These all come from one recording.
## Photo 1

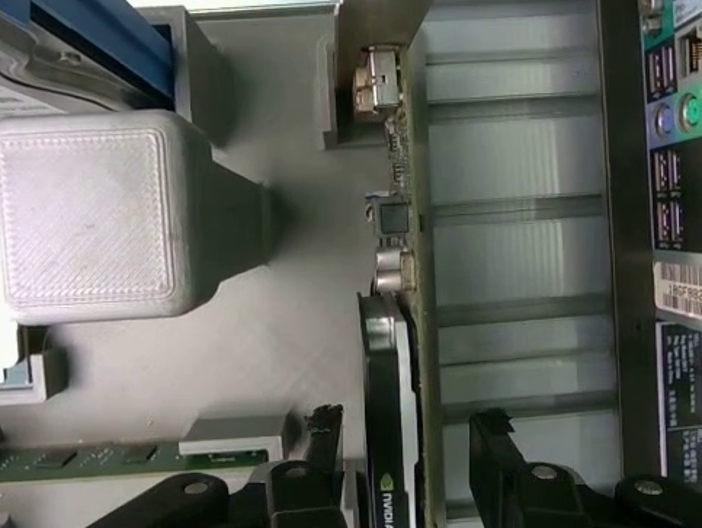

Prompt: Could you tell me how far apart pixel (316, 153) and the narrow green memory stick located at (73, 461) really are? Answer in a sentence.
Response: The distance separating pixel (316, 153) and the narrow green memory stick located at (73, 461) is roughly 5.6 in.

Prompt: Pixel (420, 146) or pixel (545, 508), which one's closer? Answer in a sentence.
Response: Of pixel (545, 508) and pixel (420, 146), nearest the camera position is pixel (545, 508).

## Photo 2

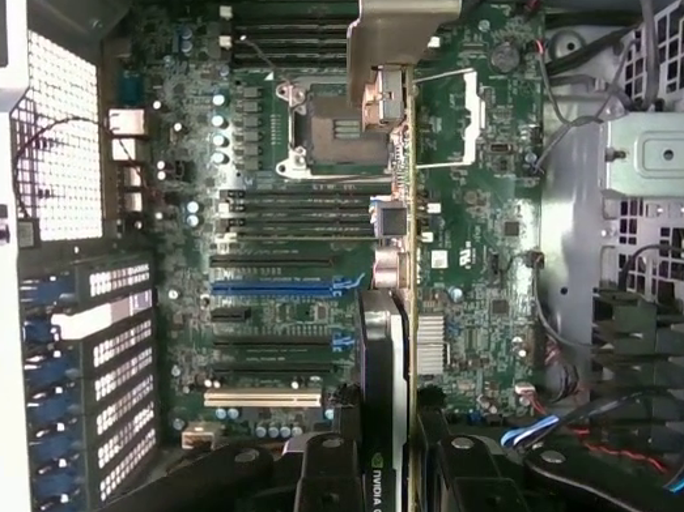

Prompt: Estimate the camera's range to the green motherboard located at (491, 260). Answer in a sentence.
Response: The green motherboard located at (491, 260) lies at roughly 14.8 in from the camera.

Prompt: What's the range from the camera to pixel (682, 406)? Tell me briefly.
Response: Pixel (682, 406) sits 11.9 in from the camera.

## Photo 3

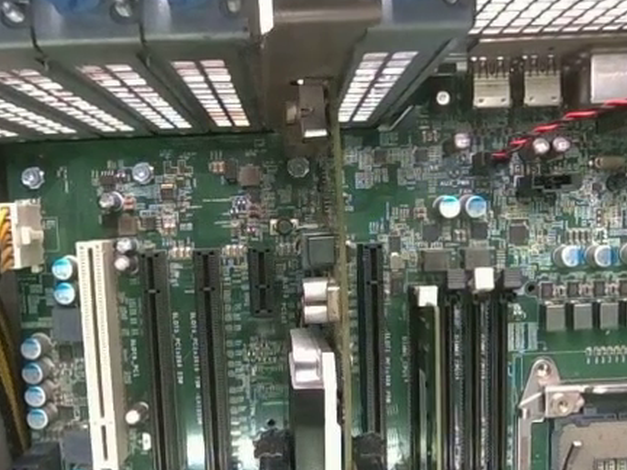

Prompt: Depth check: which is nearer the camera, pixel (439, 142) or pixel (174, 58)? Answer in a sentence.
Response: The nearer to the camera, of pixel (439, 142) and pixel (174, 58), is pixel (174, 58).

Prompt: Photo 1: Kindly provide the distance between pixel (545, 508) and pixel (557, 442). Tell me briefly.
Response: The straight-line distance between pixel (545, 508) and pixel (557, 442) is 6.1 in.

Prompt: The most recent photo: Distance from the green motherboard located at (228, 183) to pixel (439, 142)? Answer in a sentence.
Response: Between pixel (439, 142) and the green motherboard located at (228, 183), the distance is 3.2 in.

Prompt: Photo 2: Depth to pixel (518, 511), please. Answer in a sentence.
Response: From where the picture was taken, pixel (518, 511) is about 3.1 in away.

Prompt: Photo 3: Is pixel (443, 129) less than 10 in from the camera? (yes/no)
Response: Yes.

